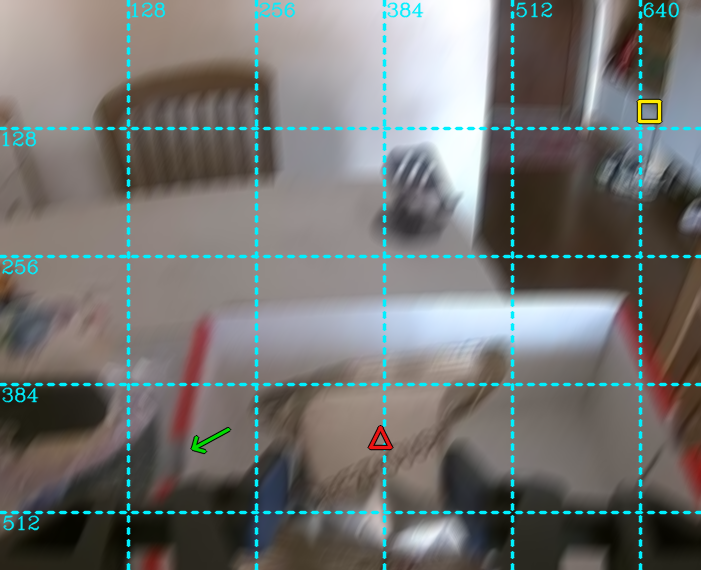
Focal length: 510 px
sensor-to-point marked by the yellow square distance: 2.23 m
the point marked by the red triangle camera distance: 0.14 m
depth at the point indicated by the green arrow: 0.26 m
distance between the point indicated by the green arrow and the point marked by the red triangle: 0.16 m
